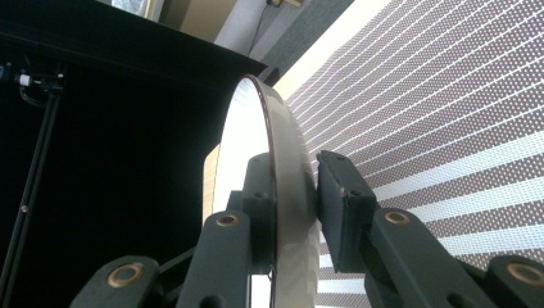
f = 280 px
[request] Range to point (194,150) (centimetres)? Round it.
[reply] The depth is 148 cm.
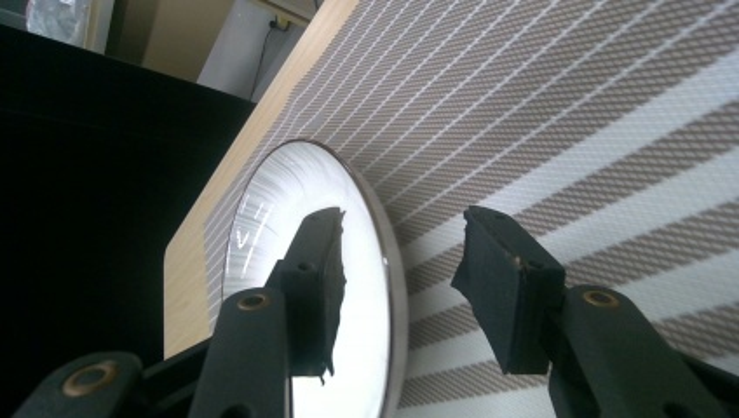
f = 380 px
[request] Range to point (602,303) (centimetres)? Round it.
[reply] The depth is 7 cm.
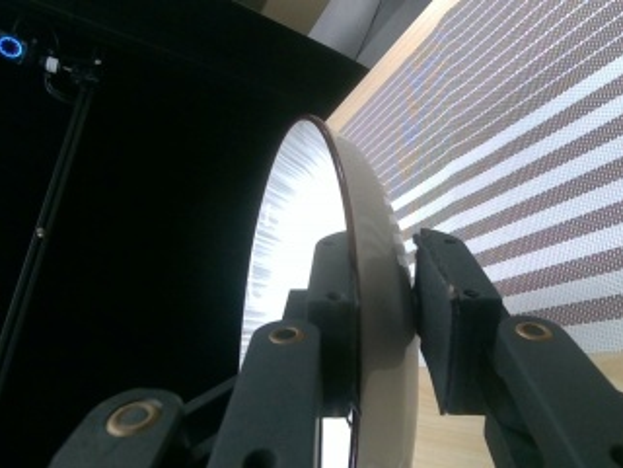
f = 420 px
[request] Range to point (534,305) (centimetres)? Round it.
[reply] The depth is 23 cm.
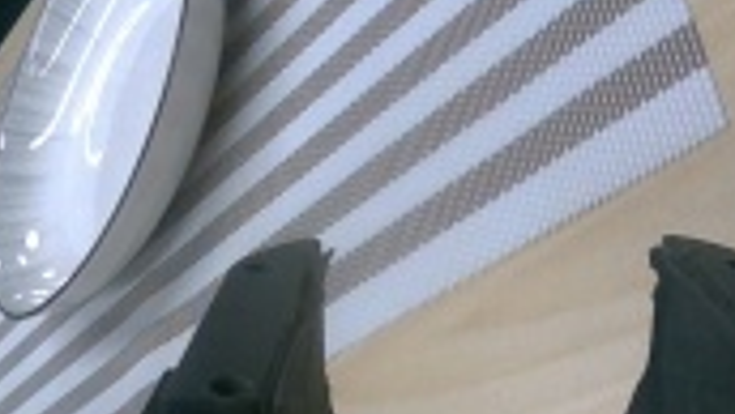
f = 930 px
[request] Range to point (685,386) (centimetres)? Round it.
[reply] The depth is 9 cm.
